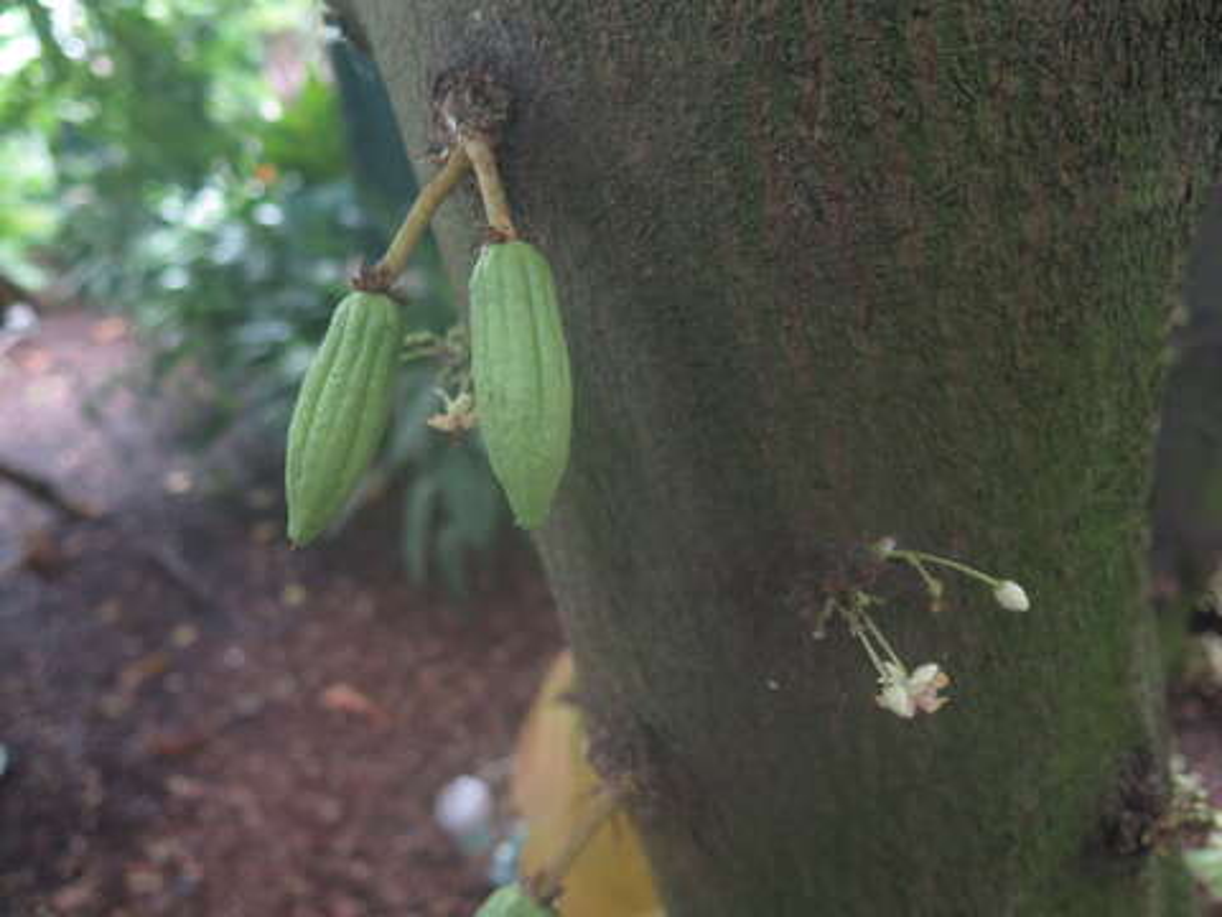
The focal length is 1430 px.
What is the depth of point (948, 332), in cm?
29.1
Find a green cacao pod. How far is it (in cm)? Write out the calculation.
Location: (520, 375)
Edge pixels: (507, 243), (535, 526)
Apparent span = sqrt((535 - 507)**2 + (526 - 243)**2) = 284 px
True span ~ 5.1 cm
Depth = focal length * true span / apparent span = 1430 * 5.1 / 284 = 25.7 cm
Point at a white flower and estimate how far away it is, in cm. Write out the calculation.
Location: (912, 689)
Edge pixels: (879, 694), (948, 683)
Apparent span = sqrt((948 - 879)**2 + (694 - 683)**2) = 70 px
True span ~ 1.5 cm
Depth = focal length * true span / apparent span = 1430 * 1.5 / 70 = 30.6 cm
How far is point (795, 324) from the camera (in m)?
0.291
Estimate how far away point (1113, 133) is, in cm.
27.7
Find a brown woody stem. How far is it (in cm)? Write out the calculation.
Location: (416, 222)
Edge pixels: (372, 289), (464, 151)
Apparent span = sqrt((464 - 372)**2 + (289 - 151)**2) = 166 px
True span ~ 3.2 cm
Depth = focal length * true span / apparent span = 1430 * 3.2 / 166 = 27.6 cm
